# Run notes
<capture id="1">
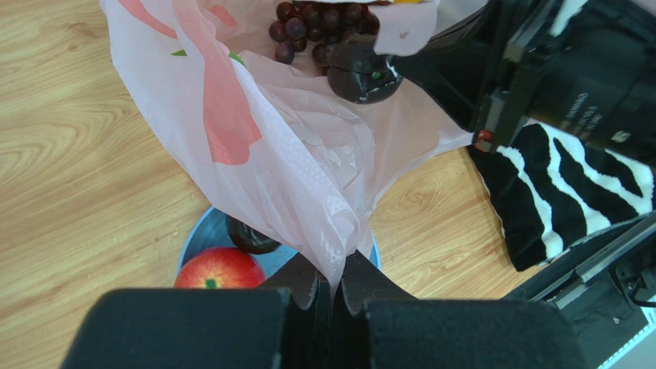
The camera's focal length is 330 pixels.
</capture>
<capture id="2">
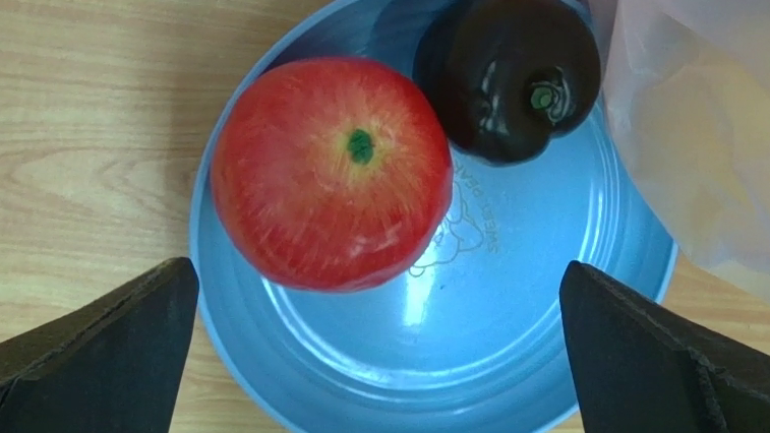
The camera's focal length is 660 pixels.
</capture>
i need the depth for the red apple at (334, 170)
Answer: 0.187m
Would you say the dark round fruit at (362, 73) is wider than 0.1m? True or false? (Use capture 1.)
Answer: false
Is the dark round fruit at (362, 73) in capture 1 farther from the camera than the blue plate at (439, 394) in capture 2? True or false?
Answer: false
